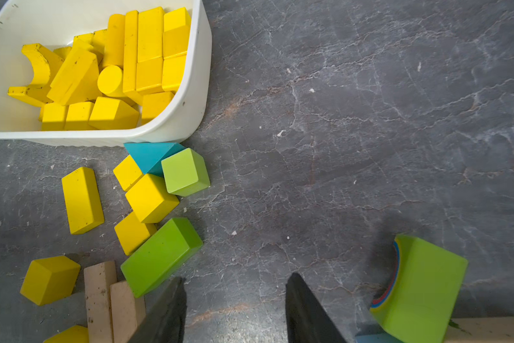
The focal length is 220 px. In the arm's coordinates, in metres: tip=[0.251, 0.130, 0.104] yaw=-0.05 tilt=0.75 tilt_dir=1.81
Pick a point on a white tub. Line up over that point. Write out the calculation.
White tub: at (196, 110)
Where the gripper would land: (262, 263)
Gap right in the picture ≈ -0.053 m
Gap up in the picture ≈ 0.122 m
Picture right, in the arm's axes = (cos(yaw), sin(yaw)) = (cos(-0.05), sin(-0.05)) = (0.999, -0.050)
Picture up, in the arm's axes = (-sin(yaw), cos(yaw)) = (0.050, 0.999)
Move = gap right * picture right + gap up * picture up = -0.053 * (0.999, -0.050) + 0.122 * (0.050, 0.999) = (-0.047, 0.125) m
New position = tip + move = (0.251, 0.130) + (-0.047, 0.125) = (0.204, 0.255) m
Distance to move = sqrt((-0.047)^2 + 0.125^2) = 0.134 m
Already lined up (within 0.02 m)? 0.134 >= 0.02, so no
